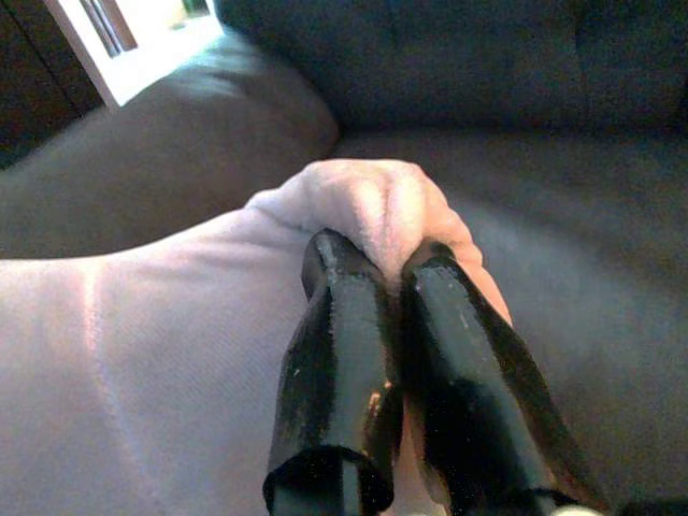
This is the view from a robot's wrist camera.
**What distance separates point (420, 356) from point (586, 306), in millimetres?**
about 378 millimetres

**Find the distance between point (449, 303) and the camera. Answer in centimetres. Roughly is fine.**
about 6 centimetres

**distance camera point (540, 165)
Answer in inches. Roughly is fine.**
about 22 inches

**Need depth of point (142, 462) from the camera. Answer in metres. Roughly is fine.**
about 0.10 metres

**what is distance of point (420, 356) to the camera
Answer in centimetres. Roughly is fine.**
about 6 centimetres

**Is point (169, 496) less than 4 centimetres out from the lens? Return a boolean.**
false

